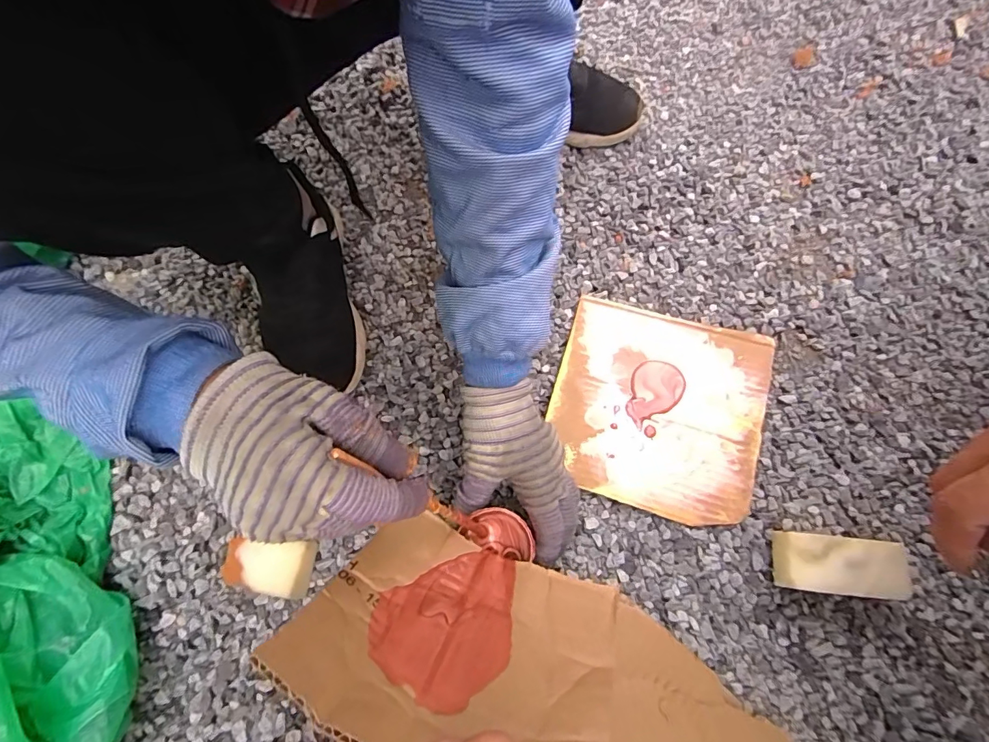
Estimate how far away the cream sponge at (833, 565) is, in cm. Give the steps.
Edge pixels: (771, 559), (911, 574)
Physical size ≈ 10.7 cm
Size in pixels = √((911 − 771)² + (574 − 559)²) = 141 px
Focal length ≈ 460 px
Depth = focal length × physical size ÷ size in pixels = 460 × 10.7 ÷ 141 = 34.9 cm
